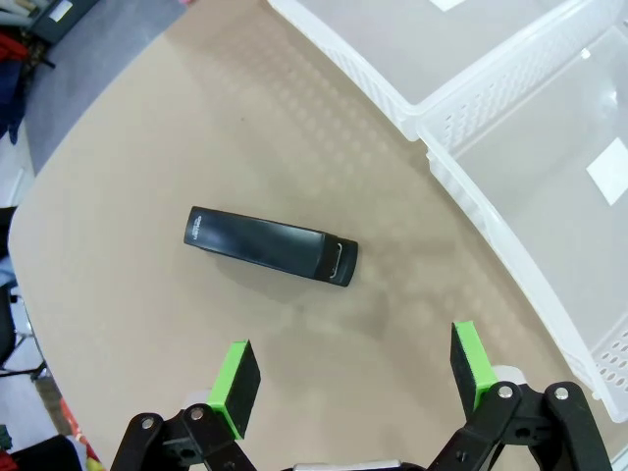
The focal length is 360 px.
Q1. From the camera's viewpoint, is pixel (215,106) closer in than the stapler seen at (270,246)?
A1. No.

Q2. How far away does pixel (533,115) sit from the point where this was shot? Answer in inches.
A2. The depth is 8.8 in.

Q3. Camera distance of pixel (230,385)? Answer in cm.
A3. About 11.0 cm from the camera.

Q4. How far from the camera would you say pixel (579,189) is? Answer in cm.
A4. I'd say 21.3 cm.

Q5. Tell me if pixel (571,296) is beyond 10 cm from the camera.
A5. Yes.

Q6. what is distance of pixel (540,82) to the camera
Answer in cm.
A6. About 22.2 cm.

